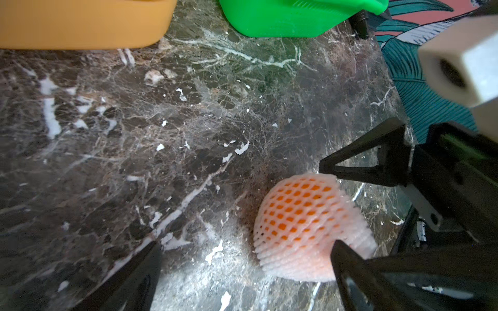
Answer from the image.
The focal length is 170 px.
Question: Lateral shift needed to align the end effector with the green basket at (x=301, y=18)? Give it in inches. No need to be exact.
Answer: 3 inches to the right

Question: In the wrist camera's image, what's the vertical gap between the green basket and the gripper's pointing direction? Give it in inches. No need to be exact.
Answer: 5 inches up

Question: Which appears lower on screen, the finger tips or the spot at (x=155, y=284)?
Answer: the spot at (x=155, y=284)

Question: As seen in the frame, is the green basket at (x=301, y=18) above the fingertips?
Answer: yes

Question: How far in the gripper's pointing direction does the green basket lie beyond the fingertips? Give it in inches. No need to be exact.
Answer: 8 inches

